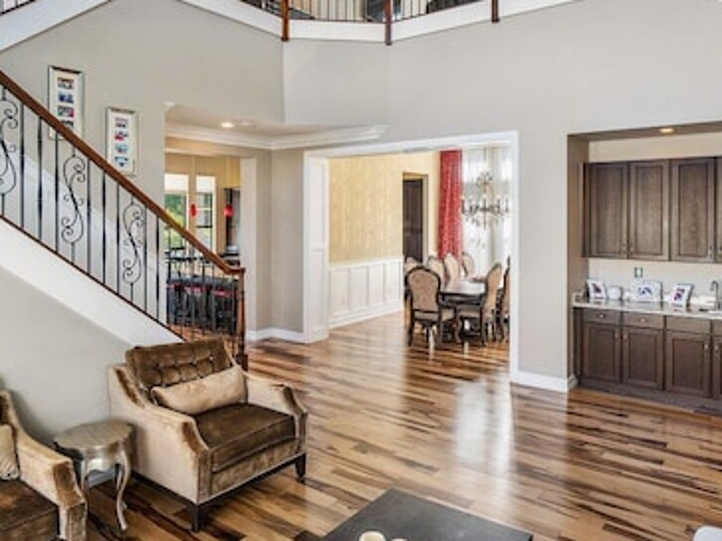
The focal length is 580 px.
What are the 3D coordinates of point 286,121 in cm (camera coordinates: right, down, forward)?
(-86, -170, 644)

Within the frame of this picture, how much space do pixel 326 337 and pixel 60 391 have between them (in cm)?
493

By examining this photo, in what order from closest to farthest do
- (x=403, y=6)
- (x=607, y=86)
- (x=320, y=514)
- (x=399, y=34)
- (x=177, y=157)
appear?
(x=320, y=514) < (x=607, y=86) < (x=399, y=34) < (x=403, y=6) < (x=177, y=157)

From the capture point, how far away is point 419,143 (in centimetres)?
652

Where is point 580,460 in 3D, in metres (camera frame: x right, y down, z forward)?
(1.54, 1.34, 4.30)

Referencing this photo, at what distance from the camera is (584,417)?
17.1ft

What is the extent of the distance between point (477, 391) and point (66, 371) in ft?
12.7

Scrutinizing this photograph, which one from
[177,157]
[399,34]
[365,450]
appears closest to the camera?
[365,450]

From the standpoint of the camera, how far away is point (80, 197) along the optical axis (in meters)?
4.67

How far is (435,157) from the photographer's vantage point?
11829mm

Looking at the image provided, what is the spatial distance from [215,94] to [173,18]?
79 cm

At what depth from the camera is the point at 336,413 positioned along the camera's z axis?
5.23 meters

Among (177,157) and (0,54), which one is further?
(177,157)

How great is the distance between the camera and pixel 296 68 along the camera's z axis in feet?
21.0

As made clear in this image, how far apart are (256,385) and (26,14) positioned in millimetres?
3281

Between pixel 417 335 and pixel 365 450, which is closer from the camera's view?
pixel 365 450

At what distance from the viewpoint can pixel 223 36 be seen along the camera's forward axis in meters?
5.64

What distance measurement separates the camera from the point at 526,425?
4989 mm

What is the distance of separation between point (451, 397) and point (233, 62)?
4001 millimetres

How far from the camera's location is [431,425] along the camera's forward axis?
4957mm

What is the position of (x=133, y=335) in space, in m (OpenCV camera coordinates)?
(-1.51, 0.42, 3.79)

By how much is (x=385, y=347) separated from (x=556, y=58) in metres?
4.06

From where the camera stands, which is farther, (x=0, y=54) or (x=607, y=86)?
(x=607, y=86)
